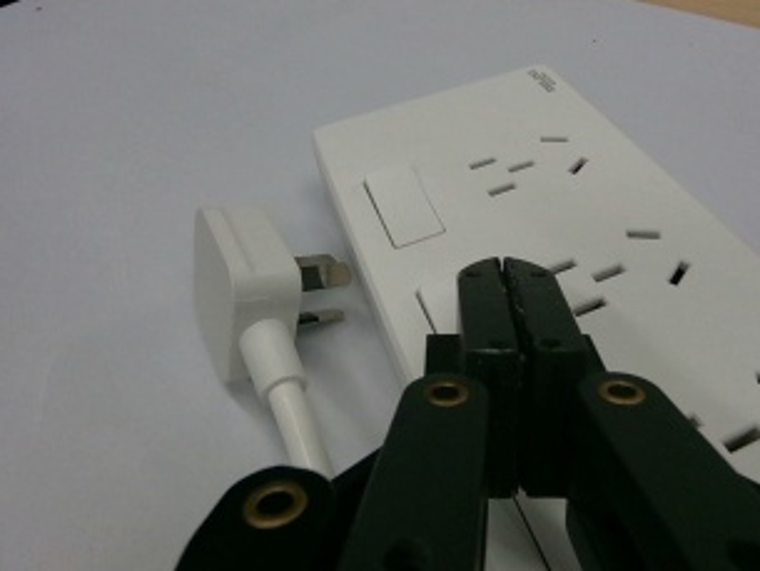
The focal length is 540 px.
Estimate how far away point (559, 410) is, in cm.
7.4
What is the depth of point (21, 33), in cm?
30.1
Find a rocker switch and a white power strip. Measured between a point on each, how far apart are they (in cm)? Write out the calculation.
Rocker switch: at (407, 205), depth ~ 14.3 cm
White power strip: at (624, 260), depth ~ 12.6 cm
Offset in the image plane ~ 5.4 cm
Depth offset = 14.3 - 12.6 = 1.7 cm
Straight-line distance = sqrt(offset in the image plane**2 + depth offset**2) = sqrt(5.4**2 + 1.7**2) = 5.7 cm
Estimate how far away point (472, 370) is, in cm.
7.6
